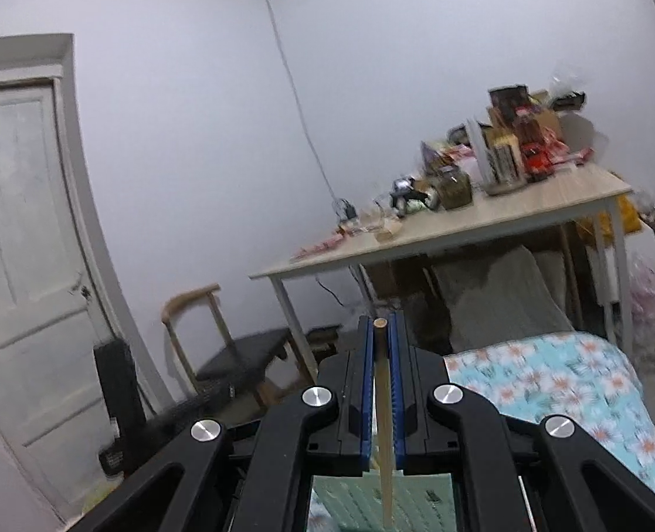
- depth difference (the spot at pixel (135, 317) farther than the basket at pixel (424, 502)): 1.07 meters
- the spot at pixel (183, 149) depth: 1.68 meters
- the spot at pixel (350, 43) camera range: 2.11 meters
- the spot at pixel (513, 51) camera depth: 1.58 meters
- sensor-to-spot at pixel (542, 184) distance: 1.03 meters
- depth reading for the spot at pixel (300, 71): 2.39 meters
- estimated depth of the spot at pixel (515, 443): 0.07 meters
